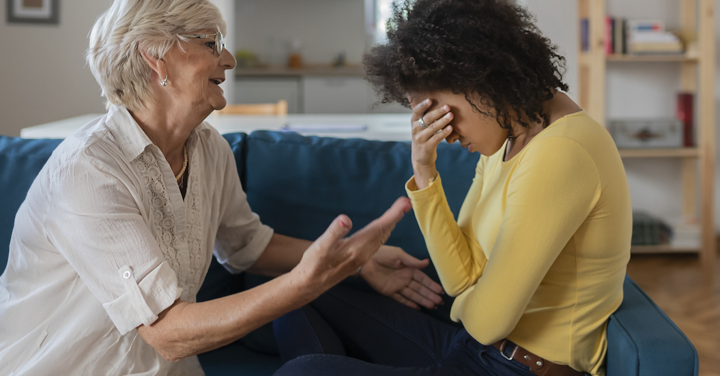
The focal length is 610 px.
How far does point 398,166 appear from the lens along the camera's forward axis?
5.22 feet

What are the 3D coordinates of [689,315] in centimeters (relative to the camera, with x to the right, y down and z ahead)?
(162, 63, 295)

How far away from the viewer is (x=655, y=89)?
13.9 feet

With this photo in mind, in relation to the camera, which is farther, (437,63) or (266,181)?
(266,181)

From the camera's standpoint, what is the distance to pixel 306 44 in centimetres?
657

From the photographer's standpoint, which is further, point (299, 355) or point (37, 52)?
point (37, 52)

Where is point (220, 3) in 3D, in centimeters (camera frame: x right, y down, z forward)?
(-104, -137, 453)

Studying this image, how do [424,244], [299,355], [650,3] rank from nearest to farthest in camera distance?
1. [299,355]
2. [424,244]
3. [650,3]

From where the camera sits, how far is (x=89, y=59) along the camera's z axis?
124 cm

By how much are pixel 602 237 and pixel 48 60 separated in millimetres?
4854

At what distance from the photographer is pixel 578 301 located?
1.09 m

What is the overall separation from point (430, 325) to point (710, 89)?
3146mm

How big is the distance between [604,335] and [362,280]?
0.63 m

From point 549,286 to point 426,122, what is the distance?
382 millimetres

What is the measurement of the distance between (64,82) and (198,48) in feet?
13.6

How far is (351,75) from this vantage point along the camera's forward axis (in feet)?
19.8

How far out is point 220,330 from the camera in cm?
101

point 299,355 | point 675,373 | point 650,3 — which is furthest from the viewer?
point 650,3

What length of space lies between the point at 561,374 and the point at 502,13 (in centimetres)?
66

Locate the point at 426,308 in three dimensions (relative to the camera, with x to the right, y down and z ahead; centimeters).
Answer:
(17, 30, 154)

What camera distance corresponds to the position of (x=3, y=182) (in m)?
1.52

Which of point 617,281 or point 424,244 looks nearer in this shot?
point 617,281

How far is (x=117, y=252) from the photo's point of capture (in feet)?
3.34
